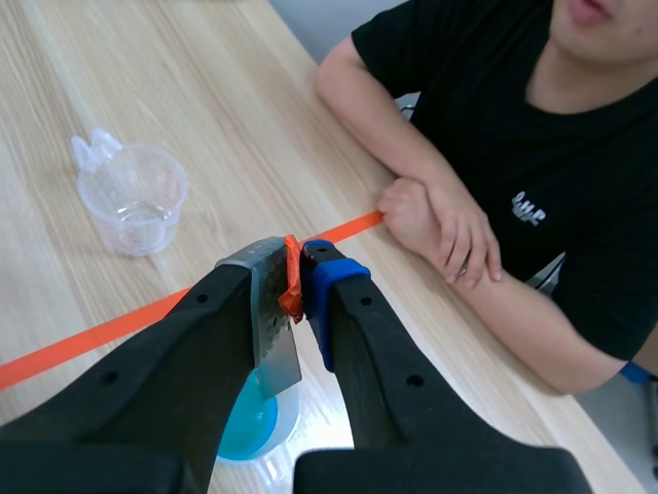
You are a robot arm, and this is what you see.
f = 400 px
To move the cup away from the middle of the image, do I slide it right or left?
left
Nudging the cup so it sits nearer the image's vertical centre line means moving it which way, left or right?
right
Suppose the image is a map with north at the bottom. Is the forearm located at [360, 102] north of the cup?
no
